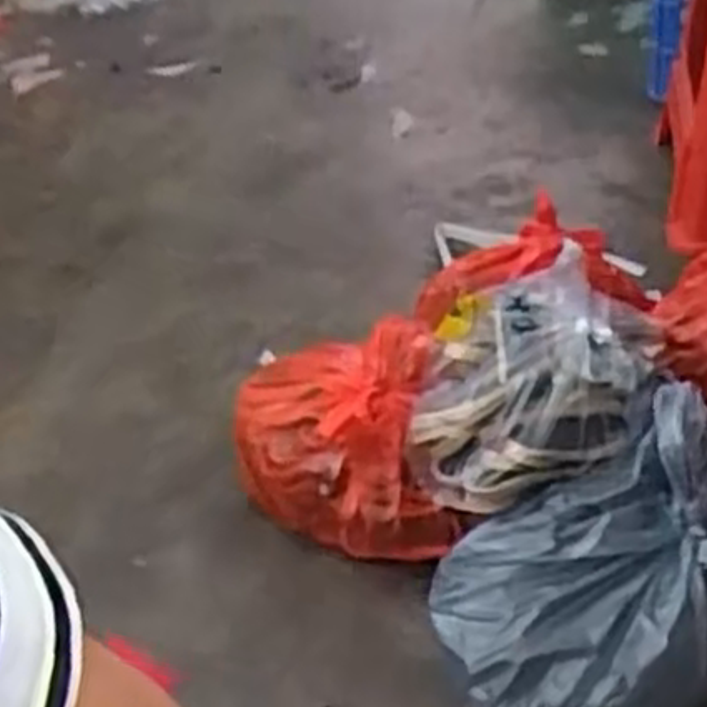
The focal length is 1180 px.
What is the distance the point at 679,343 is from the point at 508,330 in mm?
252

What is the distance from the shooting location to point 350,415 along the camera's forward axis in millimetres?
1326

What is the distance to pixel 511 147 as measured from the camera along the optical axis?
215.6 centimetres

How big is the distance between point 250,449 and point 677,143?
949 millimetres

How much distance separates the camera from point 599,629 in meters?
1.160

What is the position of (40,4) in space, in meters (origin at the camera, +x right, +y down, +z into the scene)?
(-0.694, -0.778, 2.680)

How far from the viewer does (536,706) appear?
1132 millimetres

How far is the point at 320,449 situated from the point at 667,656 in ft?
1.435

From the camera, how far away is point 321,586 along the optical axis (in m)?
1.399

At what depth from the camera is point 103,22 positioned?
8.039ft

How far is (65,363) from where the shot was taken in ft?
5.873

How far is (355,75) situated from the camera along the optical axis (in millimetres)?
2343

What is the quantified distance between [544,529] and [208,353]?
2.123ft

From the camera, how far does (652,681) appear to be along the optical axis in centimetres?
113.9

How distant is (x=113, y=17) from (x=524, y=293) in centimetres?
150.1

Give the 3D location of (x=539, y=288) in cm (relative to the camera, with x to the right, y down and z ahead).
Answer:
(20.4, -7.1, 128.4)

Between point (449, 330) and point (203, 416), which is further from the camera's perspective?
point (203, 416)

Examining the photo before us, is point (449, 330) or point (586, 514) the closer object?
point (586, 514)

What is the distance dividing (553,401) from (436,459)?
139 millimetres

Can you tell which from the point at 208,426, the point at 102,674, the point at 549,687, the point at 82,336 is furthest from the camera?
the point at 82,336

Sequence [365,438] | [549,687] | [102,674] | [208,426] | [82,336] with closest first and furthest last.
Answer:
[102,674], [549,687], [365,438], [208,426], [82,336]

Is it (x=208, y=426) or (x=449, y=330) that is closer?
(x=449, y=330)

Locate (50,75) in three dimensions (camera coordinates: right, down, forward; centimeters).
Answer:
(-61.5, -56.6, 245.2)
